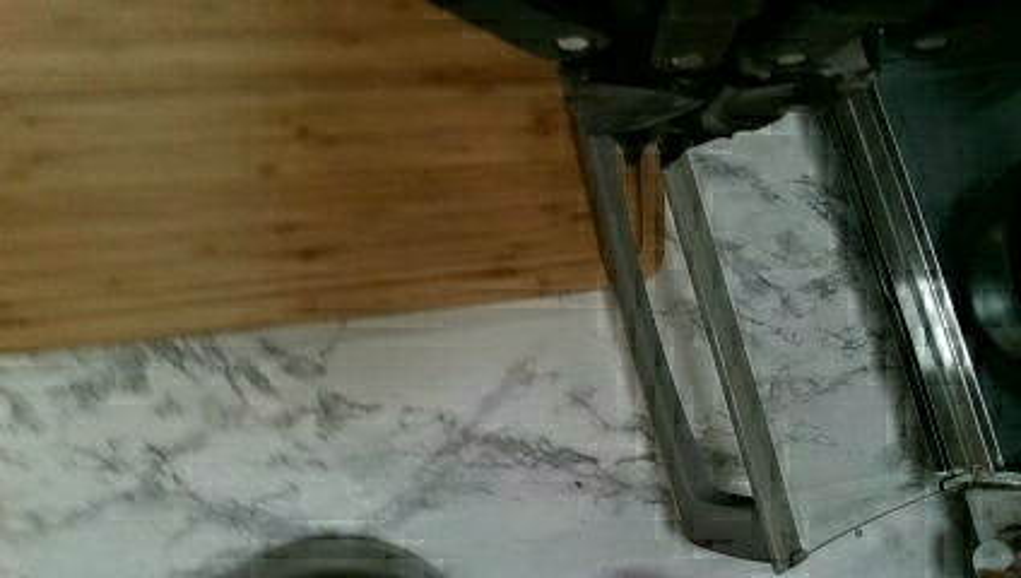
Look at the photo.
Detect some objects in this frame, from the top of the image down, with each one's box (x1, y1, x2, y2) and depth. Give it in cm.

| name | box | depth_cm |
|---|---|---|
| wooden cutting board | [0, 0, 604, 349] | 40.0 |
| black stove | [879, 48, 1021, 472] | 50.1 |

